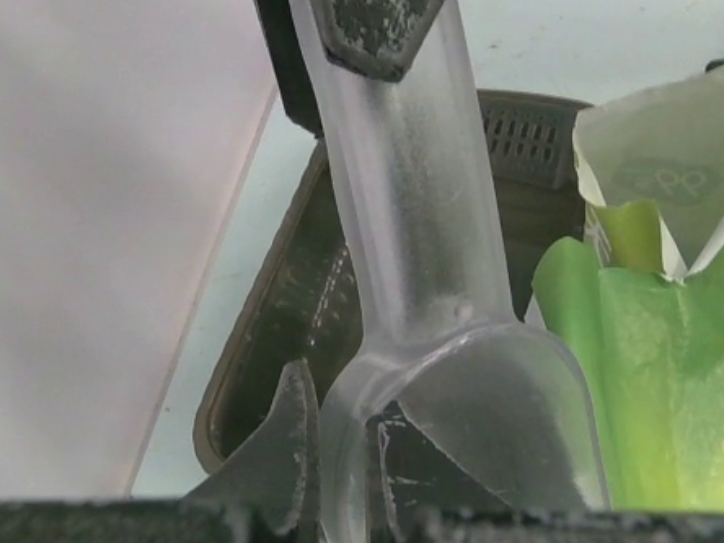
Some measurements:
Q1. Depth check: which is nearer the camera, pixel (x=428, y=542) or pixel (x=227, y=162)?
A1. pixel (x=428, y=542)

Q2. Which of pixel (x=374, y=198) or pixel (x=617, y=12) is the shorter distance from the camera?
A2. pixel (x=374, y=198)

Q3. Estimate the distance between the camera and pixel (x=657, y=278). Report lengths in cm. Number only.
A3. 22.1

Q4. Of the two, pixel (x=656, y=141) and pixel (x=97, y=390), which is closest to the camera?
A4. pixel (x=656, y=141)

Q5. Find the real distance, not the image one, between pixel (x=657, y=278) and pixel (x=227, y=162). Report lengths in cm. Number only.
A5. 52.0

